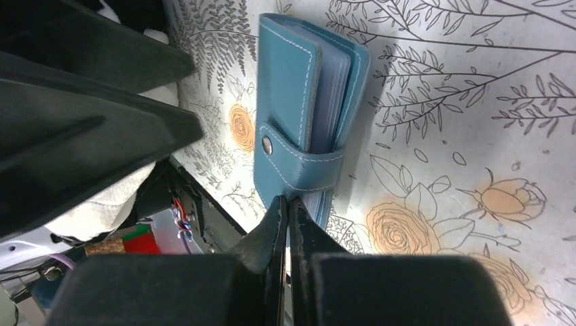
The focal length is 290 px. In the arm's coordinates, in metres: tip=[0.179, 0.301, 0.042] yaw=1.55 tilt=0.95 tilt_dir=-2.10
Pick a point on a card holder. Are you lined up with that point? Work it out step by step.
Card holder: at (295, 172)
Where the gripper would land if lowered vertically: (338, 179)
Error right in the image ≈ 0.012 m (measured parallel to the ground, though from here the point appears left of the landing spot)
Error up in the image ≈ 0.023 m
Image right, in the arm's axes = (cos(yaw), sin(yaw)) = (cos(1.55), sin(1.55)) = (0.021, 1.000)
Image up, in the arm's axes = (-sin(yaw), cos(yaw)) = (-1.000, 0.021)
Move = error right * image right + error up * image up = 0.012 * (0.021, 1.000) + 0.023 * (-1.000, 0.021) = (-0.023, 0.012) m
Goal = tip + move = (0.179, 0.301) + (-0.023, 0.012) = (0.156, 0.313) m
Length of the move = sqrt((-0.023)^2 + 0.012^2) = 0.026 m
Lined up (within 0.02 m)? 0.026 >= 0.02, so no
